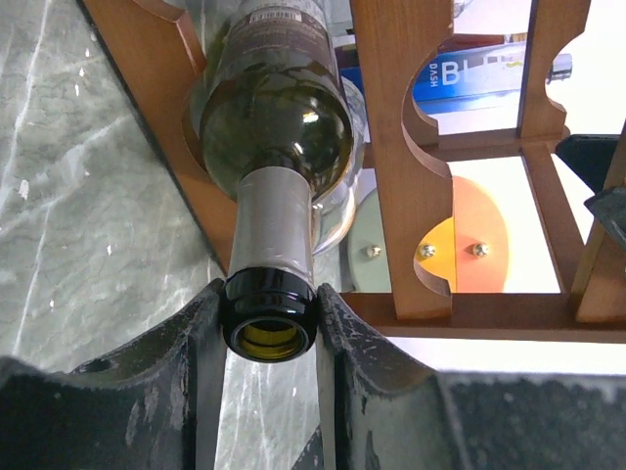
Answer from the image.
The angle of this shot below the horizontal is 15°.
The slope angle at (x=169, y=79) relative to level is 80°.
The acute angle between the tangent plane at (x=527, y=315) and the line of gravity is 4°.
